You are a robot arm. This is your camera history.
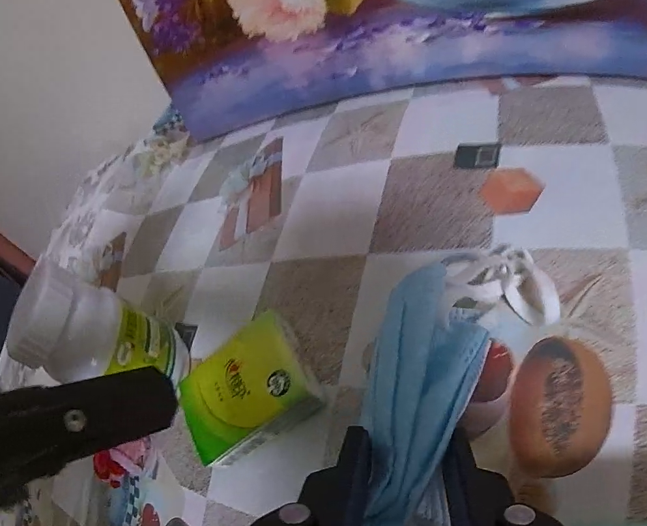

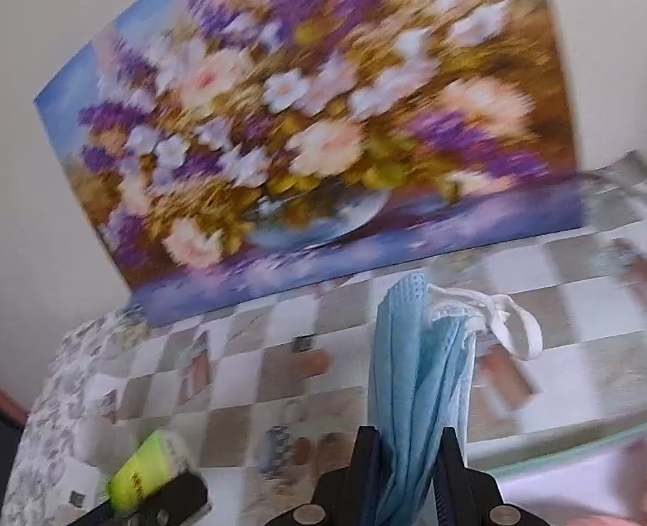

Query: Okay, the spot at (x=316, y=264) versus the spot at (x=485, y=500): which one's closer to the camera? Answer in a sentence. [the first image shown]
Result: For the spot at (x=316, y=264) versus the spot at (x=485, y=500), closer to the camera is the spot at (x=485, y=500).
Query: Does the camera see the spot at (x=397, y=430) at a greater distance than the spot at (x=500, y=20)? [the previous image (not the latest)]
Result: no
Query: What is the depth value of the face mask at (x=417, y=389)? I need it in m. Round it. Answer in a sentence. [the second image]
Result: The face mask at (x=417, y=389) lies at roughly 0.11 m from the camera.
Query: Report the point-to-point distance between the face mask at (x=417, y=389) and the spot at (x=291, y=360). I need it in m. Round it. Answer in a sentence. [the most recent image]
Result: Going straight from the face mask at (x=417, y=389) to the spot at (x=291, y=360) covers 0.31 m.
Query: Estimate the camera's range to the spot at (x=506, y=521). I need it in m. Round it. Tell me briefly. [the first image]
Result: The depth of the spot at (x=506, y=521) is 0.06 m.
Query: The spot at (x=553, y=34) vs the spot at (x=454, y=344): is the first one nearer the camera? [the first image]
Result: no
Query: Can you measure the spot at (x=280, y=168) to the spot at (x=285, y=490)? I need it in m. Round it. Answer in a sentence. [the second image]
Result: In the real scene, the spot at (x=280, y=168) and the spot at (x=285, y=490) are separated by 0.31 m, point to point.
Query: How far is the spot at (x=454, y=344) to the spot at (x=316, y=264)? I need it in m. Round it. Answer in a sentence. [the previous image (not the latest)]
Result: Measured point to point, the spot at (x=454, y=344) and the spot at (x=316, y=264) are 0.11 m apart.
